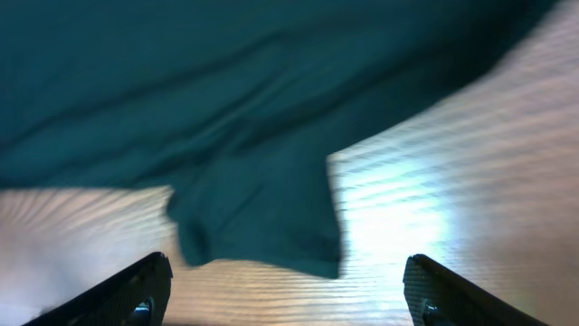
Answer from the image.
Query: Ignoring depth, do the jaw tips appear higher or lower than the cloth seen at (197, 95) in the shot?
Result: lower
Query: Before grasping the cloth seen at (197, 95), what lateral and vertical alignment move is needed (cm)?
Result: left 6.9 and up 2.4
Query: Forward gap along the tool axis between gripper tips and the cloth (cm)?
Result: 15.1
